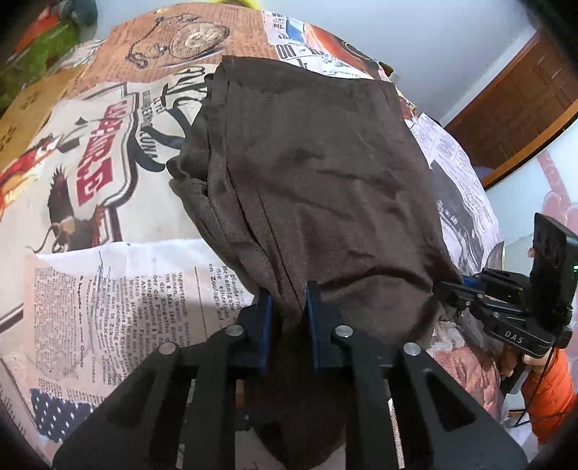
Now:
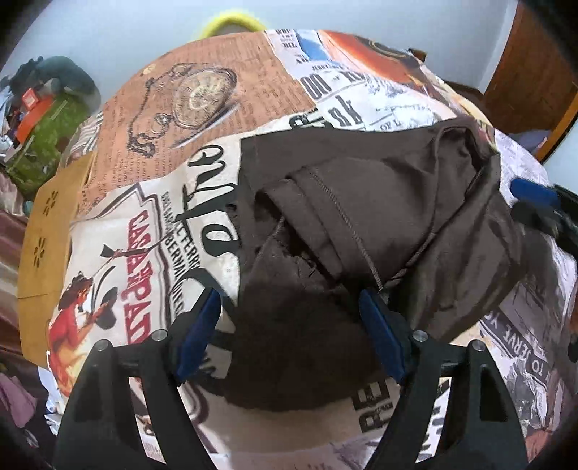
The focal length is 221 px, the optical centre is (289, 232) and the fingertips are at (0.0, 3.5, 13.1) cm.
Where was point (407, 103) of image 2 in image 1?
[348, 72]
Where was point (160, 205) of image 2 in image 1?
[140, 96]
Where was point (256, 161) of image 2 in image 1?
[232, 64]
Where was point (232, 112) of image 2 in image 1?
[217, 53]
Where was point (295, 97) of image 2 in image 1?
[268, 55]
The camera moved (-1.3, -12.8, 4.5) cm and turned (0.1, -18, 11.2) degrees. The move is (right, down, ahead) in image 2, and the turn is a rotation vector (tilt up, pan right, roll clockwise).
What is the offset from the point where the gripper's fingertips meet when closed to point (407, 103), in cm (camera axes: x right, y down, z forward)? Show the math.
Same point in image 1: (348, 72)
Lens distortion: too large to triangulate
Estimated depth ≈ 19.6 cm
Right of the camera ≈ 13.6 cm
Down from the camera ≈ -14.8 cm
Offset = (right, down, depth) - fingertips = (13.6, -14.8, 19.6) - (0.0, 3.5, 13.1) = (13.6, -18.3, 6.5) cm
Between the fingers? no
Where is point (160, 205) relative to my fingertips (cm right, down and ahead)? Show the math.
Same point in image 1: (140, 96)
Lens distortion: too large to triangulate
Estimated depth ≈ 24.6 cm
Right of the camera ≈ -16.4 cm
Down from the camera ≈ -3.5 cm
Offset = (right, down, depth) - fingertips = (-16.4, -3.5, 24.6) - (0.0, 3.5, 13.1) = (-16.4, -7.0, 11.5) cm
Between the fingers? no
